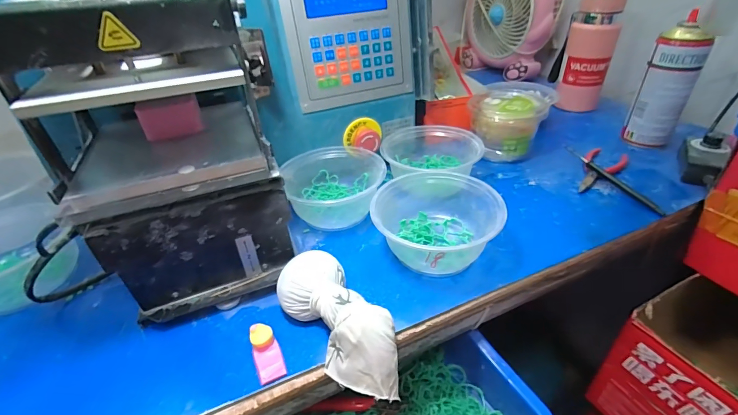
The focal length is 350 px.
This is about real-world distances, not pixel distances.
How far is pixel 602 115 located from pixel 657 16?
0.210 metres

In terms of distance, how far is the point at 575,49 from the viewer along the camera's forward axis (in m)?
0.636

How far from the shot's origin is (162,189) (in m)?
0.256

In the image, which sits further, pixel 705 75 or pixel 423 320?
pixel 705 75

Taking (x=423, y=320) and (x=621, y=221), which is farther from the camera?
(x=621, y=221)

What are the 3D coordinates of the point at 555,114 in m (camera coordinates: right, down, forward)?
(0.364, -0.182, 0.683)

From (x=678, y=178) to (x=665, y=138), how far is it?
0.095 m

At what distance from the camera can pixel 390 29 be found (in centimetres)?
45.5

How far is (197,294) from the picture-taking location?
13.45 inches

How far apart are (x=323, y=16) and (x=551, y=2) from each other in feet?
1.860

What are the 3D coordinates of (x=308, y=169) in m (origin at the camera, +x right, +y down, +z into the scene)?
(-0.084, -0.052, 0.483)

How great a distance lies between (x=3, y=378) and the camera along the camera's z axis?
306 mm

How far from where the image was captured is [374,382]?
27.2 cm

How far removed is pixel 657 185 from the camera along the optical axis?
1.531ft

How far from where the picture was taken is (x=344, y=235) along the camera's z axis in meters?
0.427

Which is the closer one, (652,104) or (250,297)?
(250,297)

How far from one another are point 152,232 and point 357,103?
300 mm

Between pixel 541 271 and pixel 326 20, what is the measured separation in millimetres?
377

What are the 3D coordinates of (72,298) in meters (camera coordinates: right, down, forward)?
(-0.314, 0.096, 0.371)

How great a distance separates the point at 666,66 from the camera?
0.483 m

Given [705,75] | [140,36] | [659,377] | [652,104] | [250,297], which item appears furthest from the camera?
[705,75]

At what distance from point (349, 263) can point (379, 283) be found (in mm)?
45

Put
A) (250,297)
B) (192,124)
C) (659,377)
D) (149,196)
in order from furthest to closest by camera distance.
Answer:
(659,377) > (250,297) > (192,124) > (149,196)
